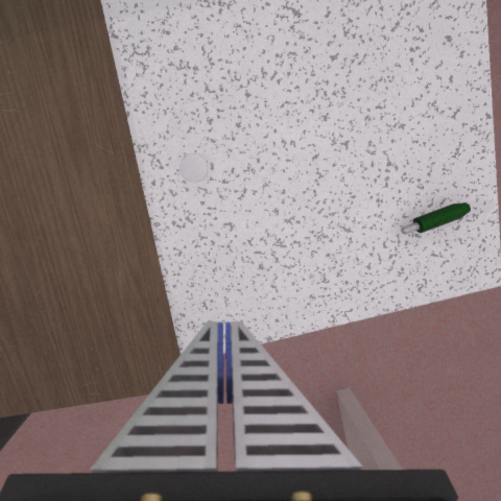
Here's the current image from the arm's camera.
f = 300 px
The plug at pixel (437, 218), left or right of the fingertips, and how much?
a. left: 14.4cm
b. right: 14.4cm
b
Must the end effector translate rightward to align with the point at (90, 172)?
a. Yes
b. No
b
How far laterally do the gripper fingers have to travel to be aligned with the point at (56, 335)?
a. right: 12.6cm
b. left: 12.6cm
b
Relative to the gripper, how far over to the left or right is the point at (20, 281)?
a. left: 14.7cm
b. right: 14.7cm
a
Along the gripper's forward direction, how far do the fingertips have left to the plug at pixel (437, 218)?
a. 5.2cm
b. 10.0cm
b
